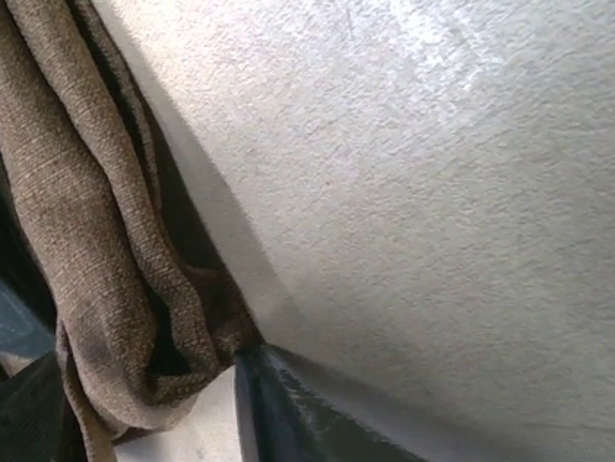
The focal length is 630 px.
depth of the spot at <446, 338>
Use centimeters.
11.7 cm.

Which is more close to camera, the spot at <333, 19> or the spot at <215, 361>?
Pretty sure it's the spot at <333, 19>.

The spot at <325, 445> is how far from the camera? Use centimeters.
About 9.5 cm.

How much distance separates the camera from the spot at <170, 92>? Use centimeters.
13.6 cm.

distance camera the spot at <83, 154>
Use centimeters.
Somewhere near 13.9 cm.

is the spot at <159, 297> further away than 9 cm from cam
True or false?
True.

